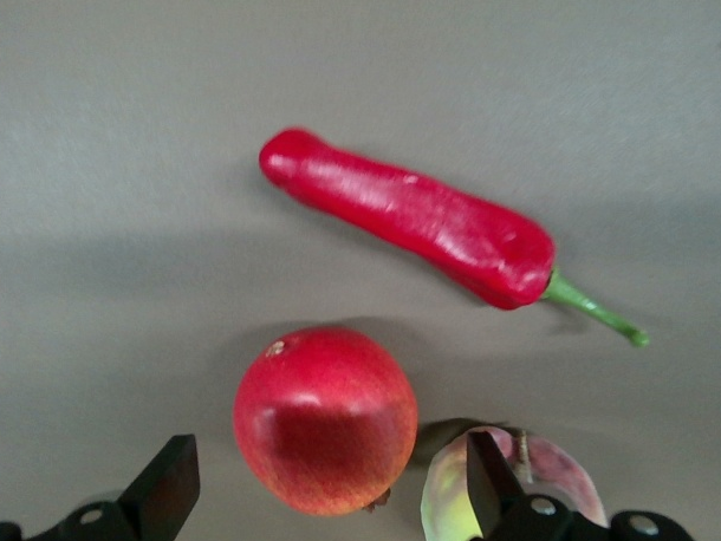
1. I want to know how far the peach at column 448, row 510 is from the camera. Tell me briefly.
The camera is separated from the peach at column 448, row 510 by 0.186 meters.
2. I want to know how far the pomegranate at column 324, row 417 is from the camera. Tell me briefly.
The camera is separated from the pomegranate at column 324, row 417 by 0.166 meters.
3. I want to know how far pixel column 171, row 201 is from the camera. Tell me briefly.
The camera is separated from pixel column 171, row 201 by 0.224 meters.
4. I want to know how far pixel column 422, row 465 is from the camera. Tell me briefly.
The camera is separated from pixel column 422, row 465 by 0.240 meters.
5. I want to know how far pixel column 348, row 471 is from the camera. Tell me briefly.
The camera is separated from pixel column 348, row 471 by 0.166 meters.
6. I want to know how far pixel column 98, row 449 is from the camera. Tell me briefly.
The camera is separated from pixel column 98, row 449 by 0.247 meters.
